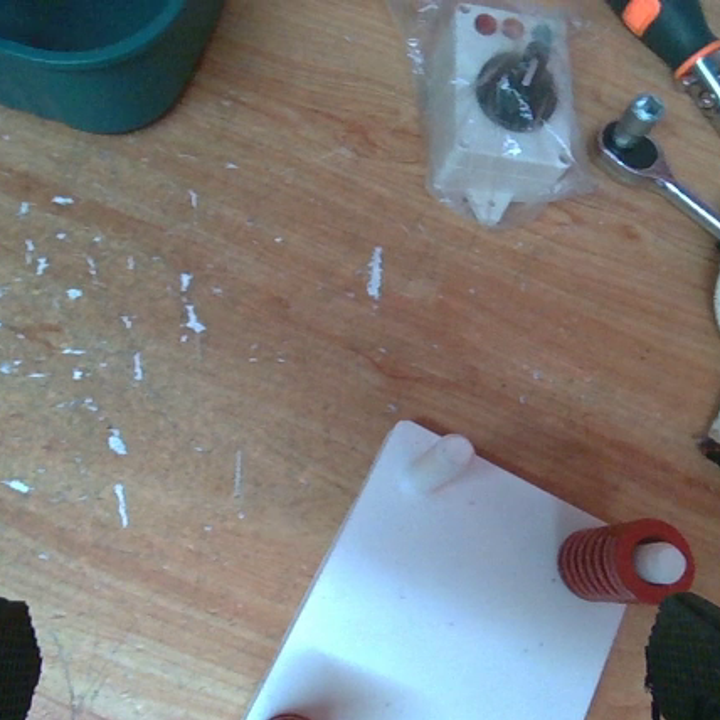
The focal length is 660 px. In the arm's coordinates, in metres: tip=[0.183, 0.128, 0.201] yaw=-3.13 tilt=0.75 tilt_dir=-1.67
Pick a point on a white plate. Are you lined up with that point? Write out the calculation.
White plate: pixel (451, 648)
Where the gripper would land if it went straight down: (303, 600)
Error right in the picture ≈ 0.059 m
Error up in the picture ≈ -0.019 m
Picture right, in the arm's axes = (cos(yaw), sin(yaw)) = (cos(-3.13), sin(-3.13)) = (-1.000, -0.012)
Picture up, in the arm's axes = (-sin(yaw), cos(yaw)) = (0.012, -1.000)
Move = error right · picture right + error up · picture up = 0.059 · (-1.000, -0.012) + (-0.019) · (0.012, -1.000) = (-0.059, 0.018) m
New position = tip + move = (0.183, 0.128) + (-0.059, 0.018) = (0.124, 0.146) m
Distance to move = √((-0.059)² + 0.018²) = 0.062 m
Lined up (within 0.02 m)? 0.062 ≥ 0.02, so no
